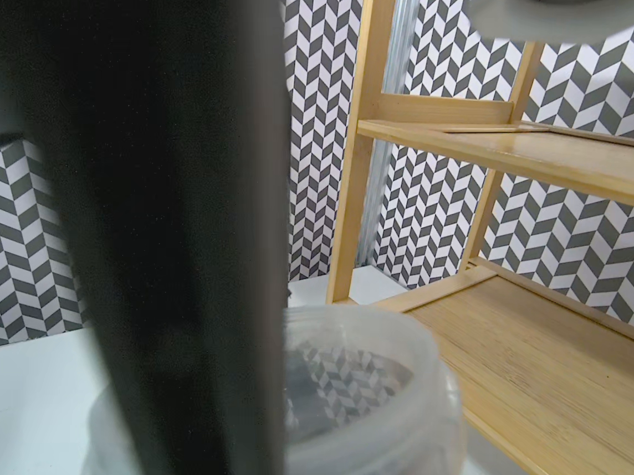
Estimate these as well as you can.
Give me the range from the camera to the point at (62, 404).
0.369 metres
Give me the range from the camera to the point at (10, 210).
0.444 metres
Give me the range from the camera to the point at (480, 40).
0.613 metres
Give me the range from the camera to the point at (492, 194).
0.457 metres
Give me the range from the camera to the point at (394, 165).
0.729 metres
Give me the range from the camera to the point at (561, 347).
0.303 metres
